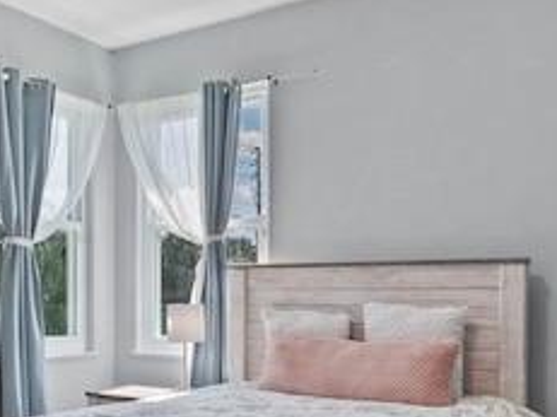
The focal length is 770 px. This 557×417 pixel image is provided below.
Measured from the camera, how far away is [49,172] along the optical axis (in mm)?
4100

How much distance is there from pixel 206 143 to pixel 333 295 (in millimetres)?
1105

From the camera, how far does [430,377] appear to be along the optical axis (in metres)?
3.08

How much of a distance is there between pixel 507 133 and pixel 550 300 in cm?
74

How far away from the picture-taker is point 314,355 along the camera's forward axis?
10.8 feet

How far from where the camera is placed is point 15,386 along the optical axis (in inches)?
142

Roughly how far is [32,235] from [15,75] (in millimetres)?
815

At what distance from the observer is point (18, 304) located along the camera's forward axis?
12.1 feet

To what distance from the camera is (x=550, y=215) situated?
3.59m

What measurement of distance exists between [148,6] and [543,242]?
2.23m

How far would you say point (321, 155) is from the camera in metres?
4.07

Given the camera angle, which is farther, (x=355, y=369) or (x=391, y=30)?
(x=391, y=30)

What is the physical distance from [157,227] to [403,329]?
5.70 feet

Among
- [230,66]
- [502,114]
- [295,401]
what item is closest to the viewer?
[295,401]

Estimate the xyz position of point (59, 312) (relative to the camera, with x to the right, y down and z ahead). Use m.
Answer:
(-1.29, 0.60, 4.33)

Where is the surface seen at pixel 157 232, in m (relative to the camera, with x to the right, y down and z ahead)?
(-0.73, 0.14, 4.59)

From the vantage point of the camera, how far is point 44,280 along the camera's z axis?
166 inches

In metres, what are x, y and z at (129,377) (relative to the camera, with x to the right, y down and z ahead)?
(-0.91, 1.03, 4.53)

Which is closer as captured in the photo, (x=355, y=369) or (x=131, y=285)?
(x=355, y=369)

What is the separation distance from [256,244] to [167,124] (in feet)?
2.99

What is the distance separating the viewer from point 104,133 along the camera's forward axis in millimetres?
4642

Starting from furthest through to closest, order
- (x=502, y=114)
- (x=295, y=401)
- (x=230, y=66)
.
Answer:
(x=230, y=66), (x=502, y=114), (x=295, y=401)
